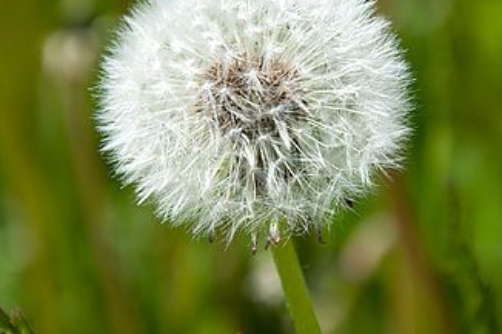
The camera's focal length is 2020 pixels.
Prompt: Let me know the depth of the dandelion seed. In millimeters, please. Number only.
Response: 269

